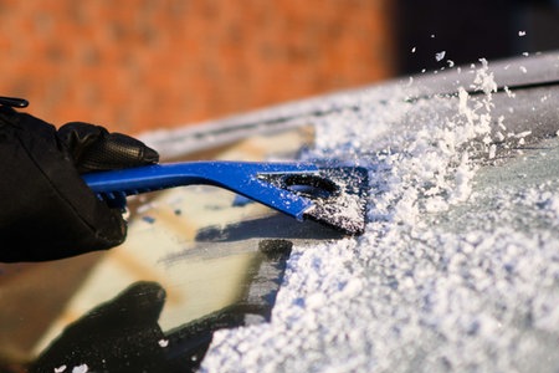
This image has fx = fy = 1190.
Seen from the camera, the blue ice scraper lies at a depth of 856 millimetres.
